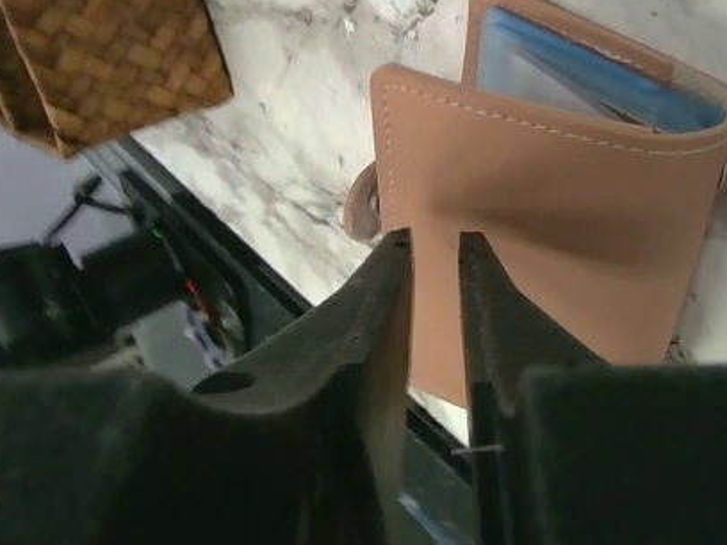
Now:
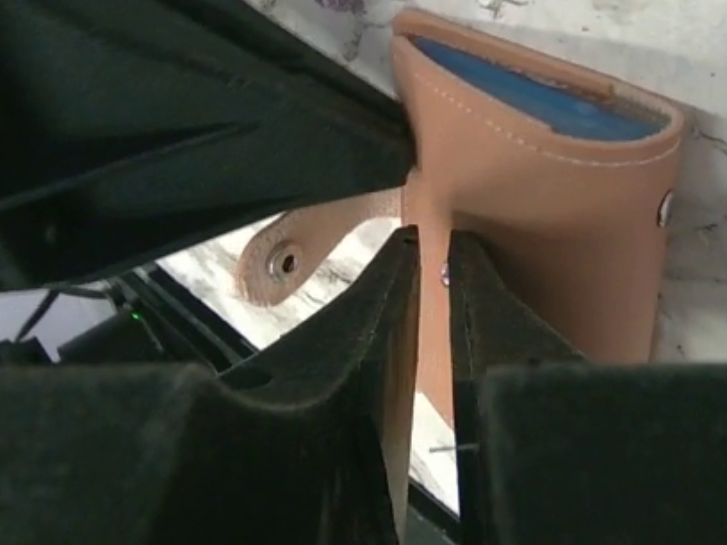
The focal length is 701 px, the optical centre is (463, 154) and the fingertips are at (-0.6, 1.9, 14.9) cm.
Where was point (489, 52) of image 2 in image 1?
[561, 25]
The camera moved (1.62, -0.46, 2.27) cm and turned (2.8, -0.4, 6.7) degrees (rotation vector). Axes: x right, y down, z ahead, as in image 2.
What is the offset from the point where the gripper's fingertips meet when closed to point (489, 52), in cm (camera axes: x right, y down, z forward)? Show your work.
Same point in image 1: (561, 25)
Lens distortion: small
With the camera's turn undone = (561, 25) rotated by (-2.8, 0.4, -6.7) degrees = (552, 49)
Shift in x = 552 - 489 = 63 px
Pixels from centre = 552 - 463 = 89 px
Depth = (focal length * move right - pixels from centre * move ahead) / shift = (701 * 1.62 - 89 * 2.27) / 63 = (1135.62 - 202.03) / 63 = 933.59 / 63 = 14.8 cm
Right of the camera = (x - centre x) * depth / focal length = (489 - 463) * 14.8 / 701 = 0.5 cm
Down from the camera = (y - centre y) * depth / focal length = (52 - 154) * 14.8 / 701 = -2.2 cm
Offset = (right, down, depth) - fingertips = (0.5, -2.2, 14.8) - (-0.6, 1.9, 14.9) = (1.1, -4.1, -0.1) cm
Would closing now pinch that exact spot? no
